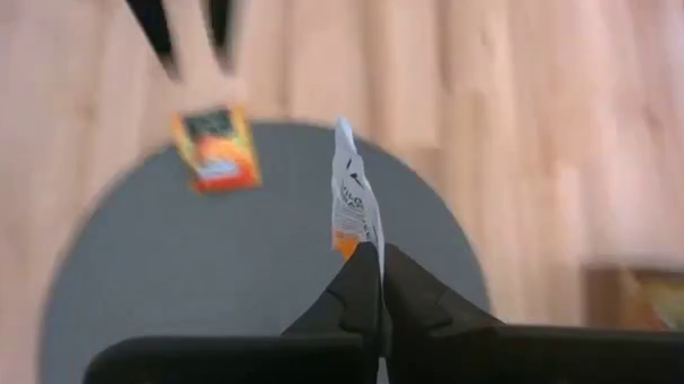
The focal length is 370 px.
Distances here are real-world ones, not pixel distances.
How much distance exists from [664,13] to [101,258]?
55.5cm

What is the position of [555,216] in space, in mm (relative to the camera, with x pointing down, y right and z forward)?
(21, 179, 307)

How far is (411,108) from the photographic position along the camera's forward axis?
0.332 metres

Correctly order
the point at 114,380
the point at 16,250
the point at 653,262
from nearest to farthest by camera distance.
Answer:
the point at 114,380 < the point at 653,262 < the point at 16,250

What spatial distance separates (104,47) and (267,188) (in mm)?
223

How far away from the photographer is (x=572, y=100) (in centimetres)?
32.7

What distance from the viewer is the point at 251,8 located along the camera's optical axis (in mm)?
361

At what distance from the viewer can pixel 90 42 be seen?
14.24 inches

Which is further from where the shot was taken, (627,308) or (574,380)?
(627,308)

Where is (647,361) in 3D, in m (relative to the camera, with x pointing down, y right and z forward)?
(0.016, 0.029, 0.035)

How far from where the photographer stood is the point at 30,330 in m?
0.307

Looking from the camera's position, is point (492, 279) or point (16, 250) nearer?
point (492, 279)

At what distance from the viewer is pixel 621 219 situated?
0.996ft

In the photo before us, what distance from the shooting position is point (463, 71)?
0.337 metres

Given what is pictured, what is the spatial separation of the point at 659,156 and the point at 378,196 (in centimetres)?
24.4

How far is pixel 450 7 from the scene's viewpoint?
352 millimetres

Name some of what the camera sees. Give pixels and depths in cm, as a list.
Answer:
- white tea sachet (352,203): 12.3 cm

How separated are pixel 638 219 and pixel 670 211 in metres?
0.028
